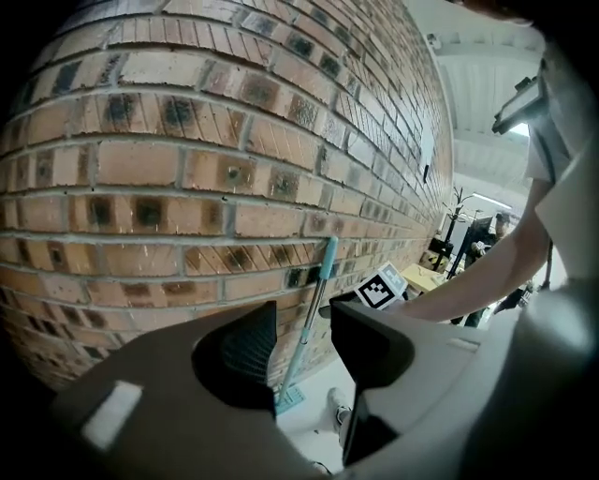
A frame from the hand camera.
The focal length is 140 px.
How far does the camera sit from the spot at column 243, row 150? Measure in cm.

The depth is 16 cm.

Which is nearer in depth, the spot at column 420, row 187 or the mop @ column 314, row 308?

The closer one is the mop @ column 314, row 308.

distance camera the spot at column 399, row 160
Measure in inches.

I'd say 15 in.

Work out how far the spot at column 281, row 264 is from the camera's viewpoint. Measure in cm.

Close to 27 cm.

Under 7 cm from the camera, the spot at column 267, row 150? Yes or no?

no

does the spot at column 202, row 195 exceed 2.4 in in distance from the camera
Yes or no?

yes

